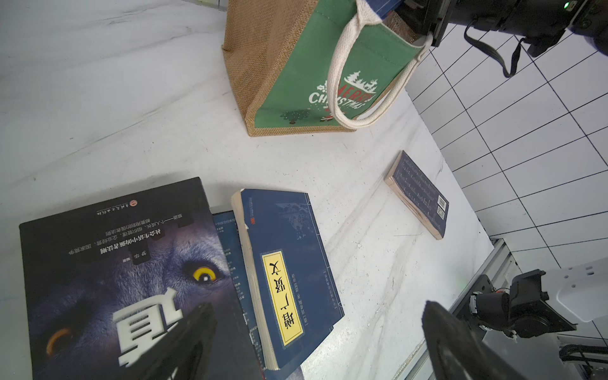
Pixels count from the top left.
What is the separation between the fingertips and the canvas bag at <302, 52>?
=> 24.8 cm.
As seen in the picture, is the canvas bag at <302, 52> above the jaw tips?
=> Yes.
